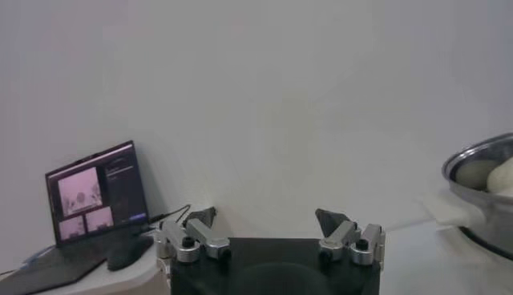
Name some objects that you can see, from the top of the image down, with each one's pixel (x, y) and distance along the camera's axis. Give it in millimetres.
- black laptop: [97, 201], 798 mm
- metal pot: [495, 234], 292 mm
- black computer mouse: [123, 255], 510 mm

